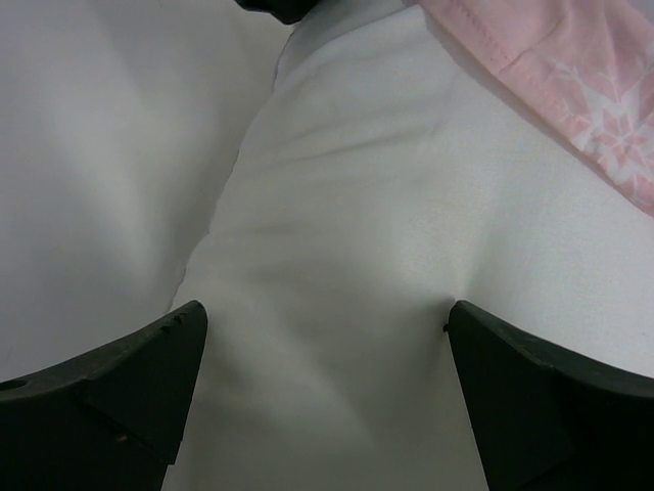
Operator: Using depth, how far is the surface at 242,258 from the surface at 577,310 in inches? Roughly is fine. Tell me briefly.
Robot: Roughly 5 inches in a straight line.
Operator: How far is the surface at 312,248 from me, looking through this camera in inches? Roughly is fine. Tell me briefly.
Robot: It's 6 inches away.
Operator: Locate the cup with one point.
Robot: No cup in view, so I can't say.
Operator: Camera distance of the pillow seen at 337,235 in inches? Roughly is fine. Tell me briefly.
Robot: It's roughly 6 inches from the lens.
